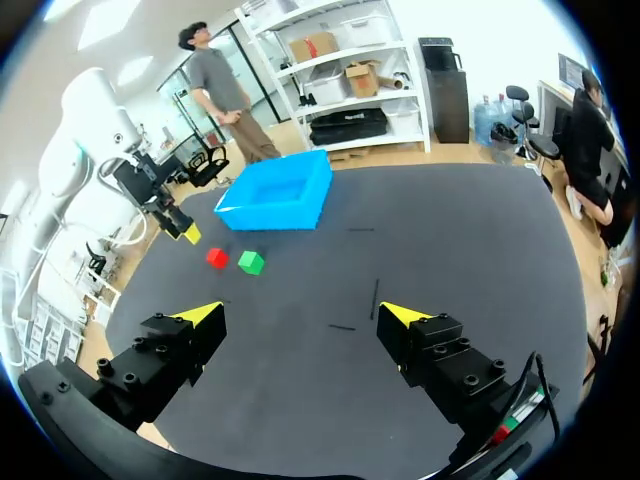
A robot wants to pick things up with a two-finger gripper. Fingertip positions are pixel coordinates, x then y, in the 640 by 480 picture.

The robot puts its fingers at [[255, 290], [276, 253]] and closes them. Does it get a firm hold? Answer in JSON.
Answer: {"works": false, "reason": "misses"}

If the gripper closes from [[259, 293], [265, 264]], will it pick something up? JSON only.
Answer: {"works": false, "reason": "finger_hits_object"}

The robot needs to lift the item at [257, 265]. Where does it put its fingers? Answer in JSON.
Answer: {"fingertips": [[242, 283], [265, 249]]}

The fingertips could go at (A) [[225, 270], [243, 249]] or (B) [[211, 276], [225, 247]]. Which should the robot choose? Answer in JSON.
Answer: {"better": "B", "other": "misses"}

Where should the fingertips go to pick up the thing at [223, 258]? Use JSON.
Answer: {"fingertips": [[211, 270], [228, 250]]}

